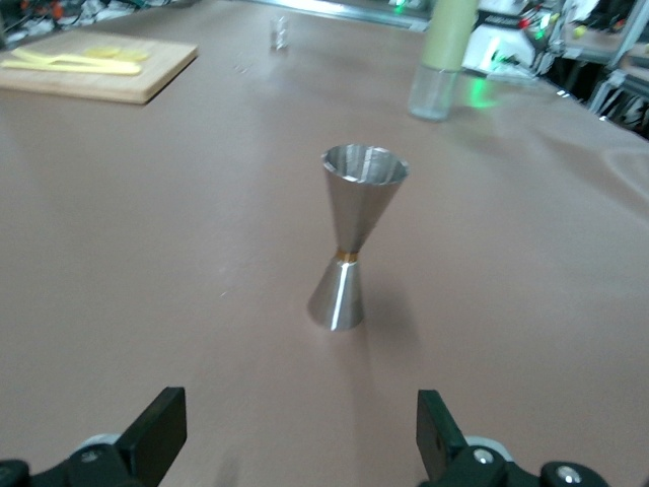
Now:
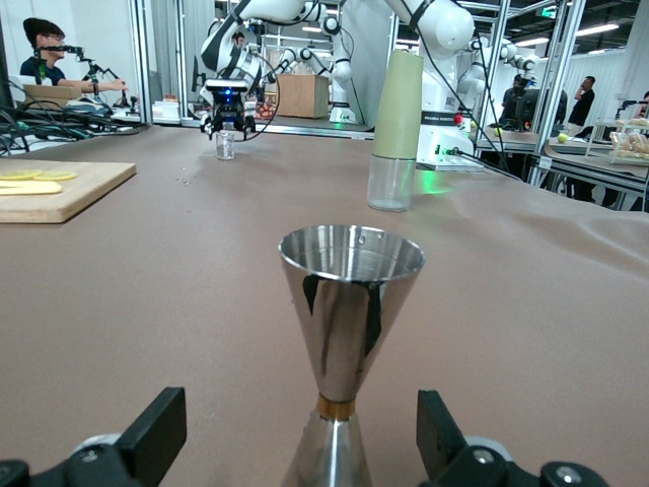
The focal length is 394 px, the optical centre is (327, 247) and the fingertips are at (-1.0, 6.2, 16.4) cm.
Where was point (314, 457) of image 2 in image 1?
[330, 283]
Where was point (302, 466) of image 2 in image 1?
[323, 286]
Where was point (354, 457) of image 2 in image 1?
[354, 289]
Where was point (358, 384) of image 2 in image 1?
[361, 243]
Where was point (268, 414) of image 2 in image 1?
[301, 261]
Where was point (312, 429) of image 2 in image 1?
[331, 267]
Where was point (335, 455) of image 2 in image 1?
[342, 283]
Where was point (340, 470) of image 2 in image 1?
[344, 294]
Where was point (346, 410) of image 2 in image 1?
[353, 256]
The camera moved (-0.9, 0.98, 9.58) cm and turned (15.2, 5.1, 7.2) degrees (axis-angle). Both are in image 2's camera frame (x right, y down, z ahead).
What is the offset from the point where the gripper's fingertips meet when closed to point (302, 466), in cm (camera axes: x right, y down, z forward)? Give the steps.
Same point in image 1: (323, 286)
Lens distortion: small
Without the rotation = (323, 286) rotated by (-15.2, -5.1, -7.2) degrees = (298, 400)
Disparity in y = 400 - 466 = -66 px
Pixels from centre = 400 - 247 = 153 px
Depth = (focal length * move down - pixels from centre * move ahead) / disparity = (394 * 0.98 - 153 * 9.58) / (-66) = (386.12 - 1465.74) / (-66) = -1079.62 / (-66) = 16.4 cm
Right of the camera = (x - centre x) * depth / focal length = (302 - 327) * 16.4 / 394 = -1.0 cm
Down from the camera = (y - centre y) * depth / focal length = (466 - 247) * 16.4 / 394 = 9.1 cm
Offset = (right, down, depth) - fingertips = (-1.0, 9.1, 16.4) - (-1.0, 6.2, 16.4) = (0.0, 2.9, 0.0) cm
Between the fingers? no
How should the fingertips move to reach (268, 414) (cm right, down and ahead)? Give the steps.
Same point in image 1: (301, 261)
Lens distortion: small
Without the rotation = (301, 261) rotated by (-15.2, -5.1, -7.2) degrees = (272, 375)
Disparity in y = 375 - 414 = -39 px
Pixels from centre = 375 - 247 = 128 px
Depth = (focal length * move down - pixels from centre * move ahead) / disparity = (394 * 0.98 - 128 * 9.58) / (-39) = (386.12 - 1226.24) / (-39) = -840.12 / (-39) = 21.5 cm
Right of the camera = (x - centre x) * depth / focal length = (268 - 327) * 21.5 / 394 = -3.2 cm
Down from the camera = (y - centre y) * depth / focal length = (414 - 247) * 21.5 / 394 = 9.1 cm
Offset = (right, down, depth) - fingertips = (-3.2, 9.1, 21.5) - (-1.0, 6.2, 16.4) = (-2.2, 2.9, 5.1) cm
Between the fingers? no
